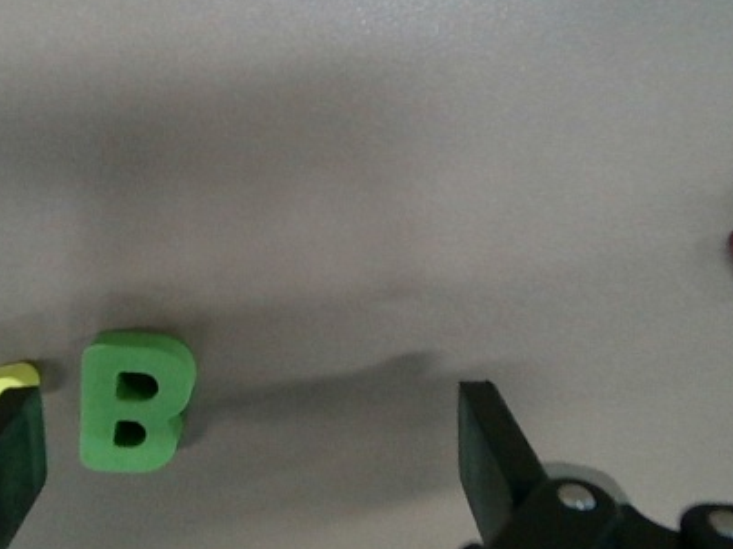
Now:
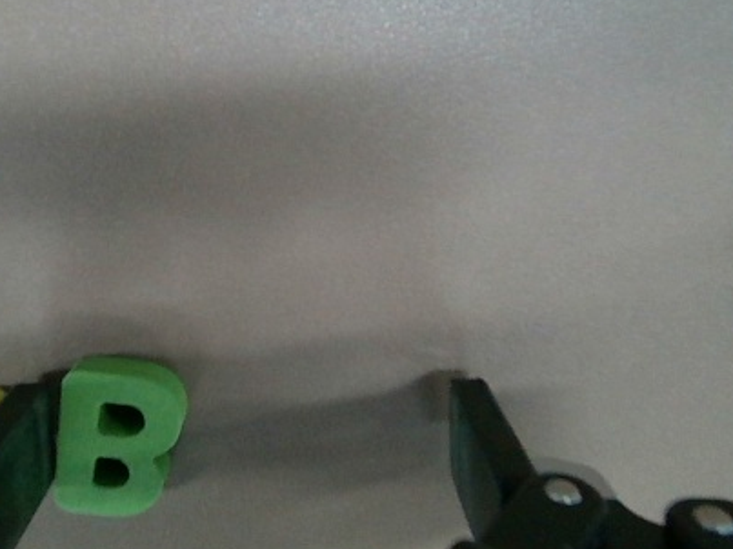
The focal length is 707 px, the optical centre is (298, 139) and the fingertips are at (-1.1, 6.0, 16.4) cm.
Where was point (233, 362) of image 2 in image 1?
[237, 331]
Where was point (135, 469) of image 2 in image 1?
[151, 430]
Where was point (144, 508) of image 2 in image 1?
[160, 464]
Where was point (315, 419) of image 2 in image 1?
[313, 380]
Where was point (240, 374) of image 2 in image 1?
[243, 341]
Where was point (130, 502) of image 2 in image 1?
[147, 460]
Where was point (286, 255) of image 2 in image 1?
[279, 234]
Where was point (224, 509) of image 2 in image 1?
[232, 464]
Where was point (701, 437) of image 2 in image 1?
[661, 386]
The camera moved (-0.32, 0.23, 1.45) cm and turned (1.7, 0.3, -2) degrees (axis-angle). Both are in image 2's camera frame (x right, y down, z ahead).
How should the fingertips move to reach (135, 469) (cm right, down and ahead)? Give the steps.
In image 1: (151, 430)
Lens distortion: small
Without the rotation = (151, 430) rotated by (-1.7, -0.3, 2) degrees = (135, 450)
Disparity in y = 450 - 469 = -19 px
Pixels from centre = 450 - 139 = 311 px
Depth = (focal length * move down - pixels from centre * move ahead) / disparity = (707 * 0.23 - 311 * 1.45) / (-19) = (162.61 - 450.95) / (-19) = -288.34 / (-19) = 15.2 cm
Right of the camera = (x - centre x) * depth / focal length = (135 - 298) * 15.2 / 707 = -3.5 cm
Down from the camera = (y - centre y) * depth / focal length = (469 - 139) * 15.2 / 707 = 7.1 cm
From the fingertips = (right, down, depth) - fingertips = (-3.5, 7.1, 15.2) - (-1.1, 6.0, 16.4) = (-2.4, 1.1, -1.2) cm
Would closing now pinch that exact spot? maybe
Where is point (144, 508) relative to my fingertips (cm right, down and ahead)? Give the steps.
In image 1: (160, 464)
Lens distortion: small
Without the rotation = (160, 464) rotated by (-1.7, -0.3, 2) degrees = (142, 485)
Disparity in y = 485 - 508 = -23 px
Pixels from centre = 485 - 139 = 346 px
Depth = (focal length * move down - pixels from centre * move ahead) / disparity = (707 * 0.23 - 346 * 1.45) / (-23) = (162.61 - 501.7) / (-23) = -339.09 / (-23) = 14.7 cm
Right of the camera = (x - centre x) * depth / focal length = (144 - 298) * 14.7 / 707 = -3.2 cm
Down from the camera = (y - centre y) * depth / focal length = (508 - 139) * 14.7 / 707 = 7.7 cm
From the fingertips = (right, down, depth) - fingertips = (-3.2, 7.7, 14.7) - (-1.1, 6.0, 16.4) = (-2.1, 1.7, -1.7) cm
Would closing now pinch that exact spot? maybe
